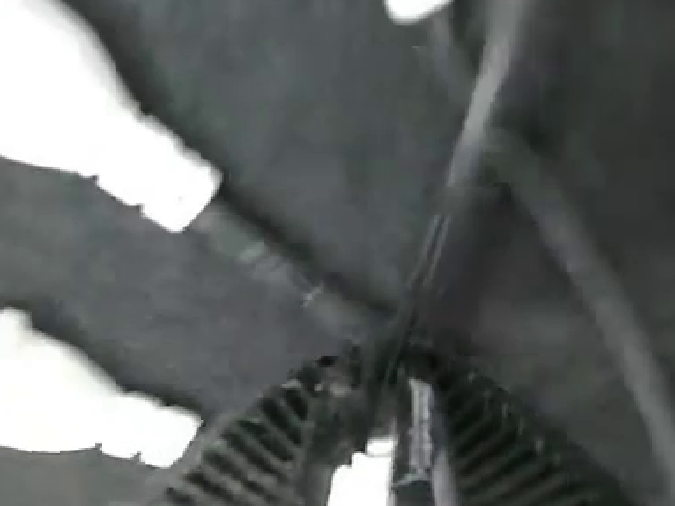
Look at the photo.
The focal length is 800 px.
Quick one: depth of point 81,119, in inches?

4.5 in

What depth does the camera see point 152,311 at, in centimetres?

13.9 cm

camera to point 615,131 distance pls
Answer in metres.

0.110 m

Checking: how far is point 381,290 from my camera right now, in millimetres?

131 mm

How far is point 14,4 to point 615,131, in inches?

3.2 in

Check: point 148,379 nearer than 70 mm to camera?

No

